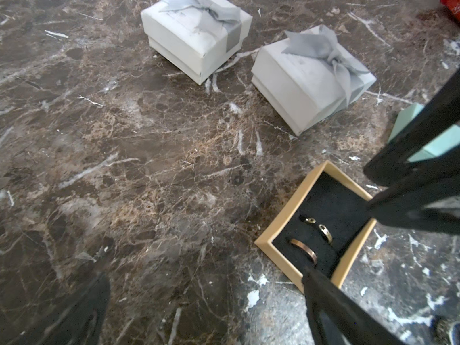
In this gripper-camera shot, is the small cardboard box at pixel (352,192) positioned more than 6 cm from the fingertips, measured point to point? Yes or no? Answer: yes
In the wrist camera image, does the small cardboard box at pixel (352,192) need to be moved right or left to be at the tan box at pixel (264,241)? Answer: left
